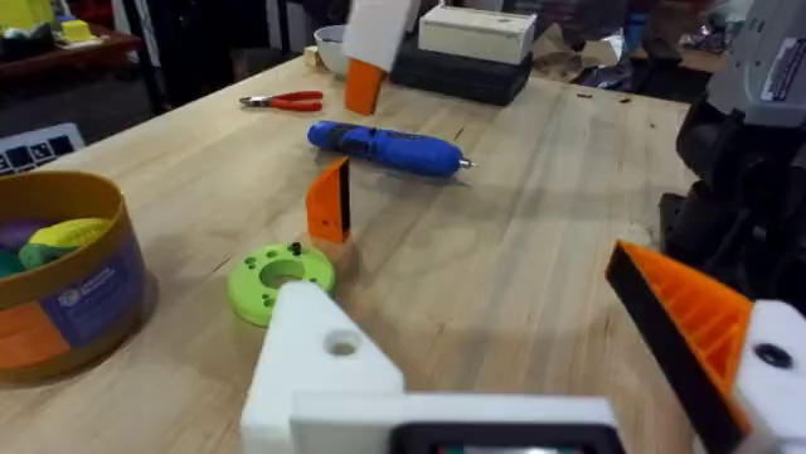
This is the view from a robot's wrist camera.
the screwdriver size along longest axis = 22 cm
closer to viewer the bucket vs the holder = the bucket
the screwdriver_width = 5 cm
